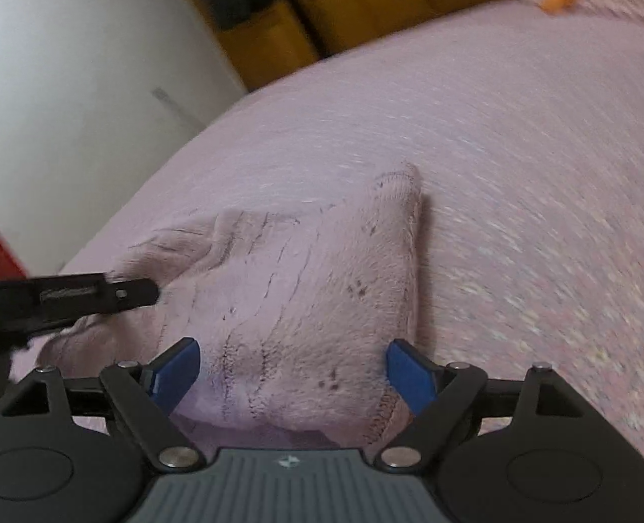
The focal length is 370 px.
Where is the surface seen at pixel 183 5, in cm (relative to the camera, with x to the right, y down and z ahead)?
(-145.4, -281.5, 321.6)

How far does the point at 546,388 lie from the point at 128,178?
9.358 ft

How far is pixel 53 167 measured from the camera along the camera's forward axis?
6.299 feet

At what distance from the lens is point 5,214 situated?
1606mm

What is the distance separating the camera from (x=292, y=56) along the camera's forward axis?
3.345 meters

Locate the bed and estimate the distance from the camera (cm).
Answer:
(517, 152), 35.0 cm

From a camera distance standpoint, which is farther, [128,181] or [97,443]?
[128,181]

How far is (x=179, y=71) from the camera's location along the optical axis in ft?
10.089

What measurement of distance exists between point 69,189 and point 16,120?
2.047 ft

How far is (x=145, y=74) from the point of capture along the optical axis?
2697 millimetres

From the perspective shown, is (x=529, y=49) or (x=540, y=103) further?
(x=529, y=49)

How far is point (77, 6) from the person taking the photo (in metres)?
2.056

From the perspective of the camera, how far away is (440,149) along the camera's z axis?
0.429 meters

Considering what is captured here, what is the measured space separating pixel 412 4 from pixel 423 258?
2.865 m

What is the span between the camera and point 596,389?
0.157 m

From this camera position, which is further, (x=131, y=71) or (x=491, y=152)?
(x=131, y=71)

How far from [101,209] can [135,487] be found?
264.0 cm

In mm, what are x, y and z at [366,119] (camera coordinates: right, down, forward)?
(81, -250, 631)
